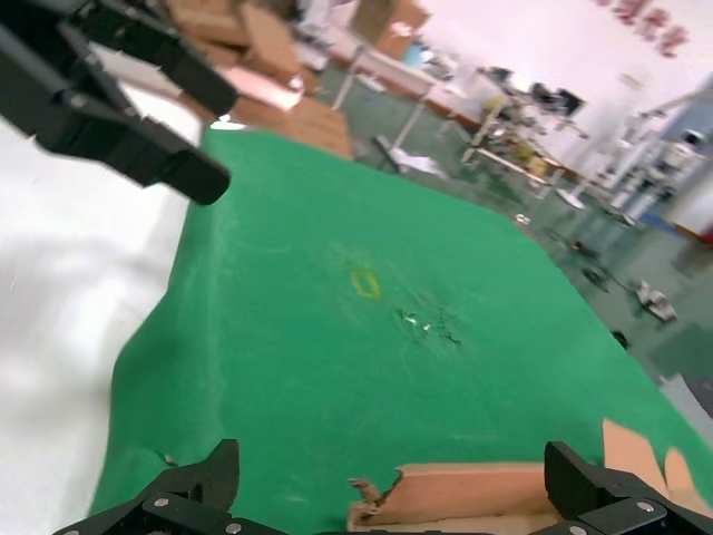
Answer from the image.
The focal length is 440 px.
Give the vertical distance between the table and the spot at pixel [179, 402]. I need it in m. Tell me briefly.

It's 0.034 metres up.

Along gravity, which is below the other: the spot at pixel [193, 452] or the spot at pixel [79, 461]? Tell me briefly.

The spot at pixel [79, 461] is lower.

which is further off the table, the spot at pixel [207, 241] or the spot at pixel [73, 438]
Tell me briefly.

It's the spot at pixel [207, 241].

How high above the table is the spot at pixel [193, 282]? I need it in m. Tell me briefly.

It's 0.038 metres up.

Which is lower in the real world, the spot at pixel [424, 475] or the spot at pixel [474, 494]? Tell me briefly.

It's the spot at pixel [474, 494].

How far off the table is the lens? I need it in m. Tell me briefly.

The camera is at 0.253 metres.

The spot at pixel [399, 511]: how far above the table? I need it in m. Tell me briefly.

It's 0.021 metres up.

